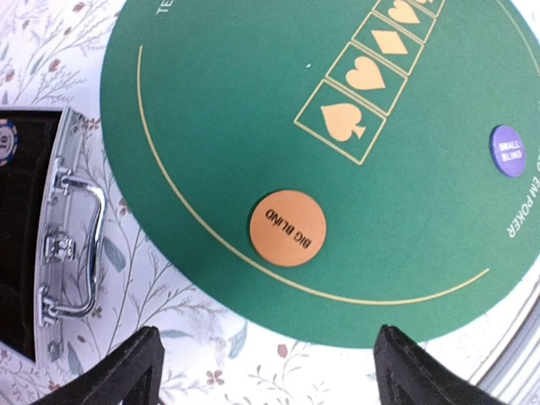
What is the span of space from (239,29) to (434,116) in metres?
0.17

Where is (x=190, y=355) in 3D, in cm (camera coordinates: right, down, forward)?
(-5.5, 11.3, 18.0)

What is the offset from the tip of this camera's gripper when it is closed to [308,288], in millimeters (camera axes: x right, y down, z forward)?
(27, 8, 90)

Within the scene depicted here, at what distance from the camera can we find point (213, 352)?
0.18 meters

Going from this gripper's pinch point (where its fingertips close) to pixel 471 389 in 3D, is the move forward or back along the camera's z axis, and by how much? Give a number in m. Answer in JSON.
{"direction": "back", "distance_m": 0.045}

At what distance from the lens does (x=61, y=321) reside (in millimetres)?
182

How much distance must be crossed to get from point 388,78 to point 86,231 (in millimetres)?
260

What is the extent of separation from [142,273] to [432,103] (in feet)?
0.84

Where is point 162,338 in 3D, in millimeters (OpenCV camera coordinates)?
(-76, 101, 182)

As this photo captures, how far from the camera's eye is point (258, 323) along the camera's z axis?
0.593ft

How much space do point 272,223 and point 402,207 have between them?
9.3 centimetres

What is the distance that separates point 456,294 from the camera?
0.18 m

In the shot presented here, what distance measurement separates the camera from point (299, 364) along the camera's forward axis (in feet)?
0.59

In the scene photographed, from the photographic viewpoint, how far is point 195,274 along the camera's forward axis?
0.603ft

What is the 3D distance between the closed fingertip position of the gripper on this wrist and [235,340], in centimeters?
10.2

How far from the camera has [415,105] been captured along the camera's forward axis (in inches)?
7.71

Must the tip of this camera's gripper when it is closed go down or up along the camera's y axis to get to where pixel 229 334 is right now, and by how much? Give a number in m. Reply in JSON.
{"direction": "down", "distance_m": 0.042}

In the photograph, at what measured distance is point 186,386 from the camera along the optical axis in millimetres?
178

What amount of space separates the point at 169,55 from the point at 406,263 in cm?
23.9

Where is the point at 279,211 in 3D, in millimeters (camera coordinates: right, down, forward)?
(8, 8, 186)

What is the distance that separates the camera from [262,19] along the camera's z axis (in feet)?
0.67

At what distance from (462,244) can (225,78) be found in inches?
8.64
